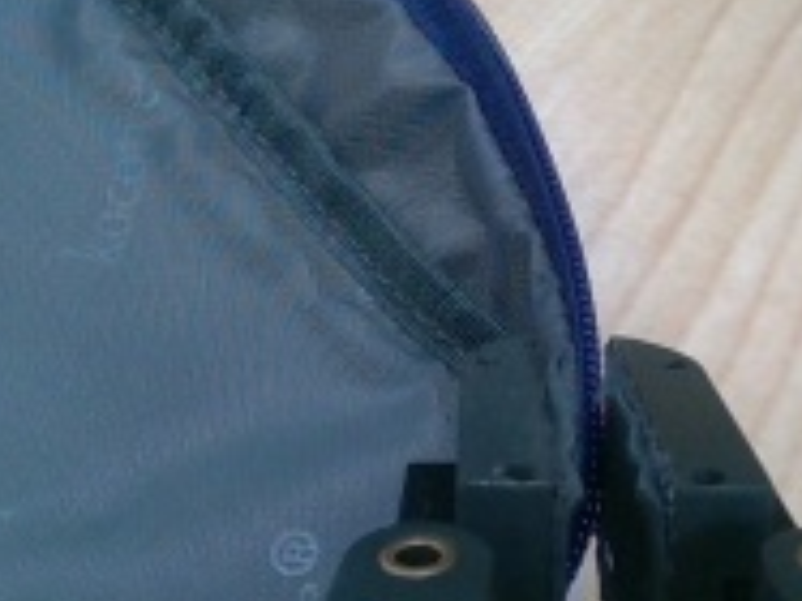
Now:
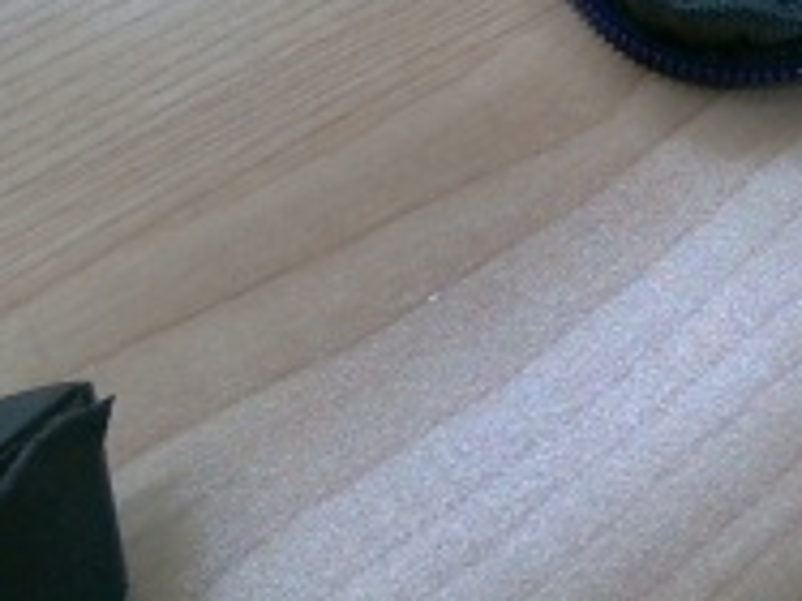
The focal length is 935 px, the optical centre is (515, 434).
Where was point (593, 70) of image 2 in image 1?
out of view
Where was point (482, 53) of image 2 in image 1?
out of view
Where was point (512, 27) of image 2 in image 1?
out of view
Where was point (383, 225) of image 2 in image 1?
out of view
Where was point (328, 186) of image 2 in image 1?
out of view
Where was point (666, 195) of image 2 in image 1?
out of view
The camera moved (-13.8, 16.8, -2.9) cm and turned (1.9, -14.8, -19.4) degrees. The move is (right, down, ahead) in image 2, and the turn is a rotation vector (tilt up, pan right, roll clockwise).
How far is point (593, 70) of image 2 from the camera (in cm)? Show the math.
In image 1: out of view, so can't triangulate
Depth by eye ~ 12.3 cm
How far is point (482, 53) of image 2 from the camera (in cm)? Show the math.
In image 1: out of view, so can't triangulate
Depth by eye ~ 12.4 cm
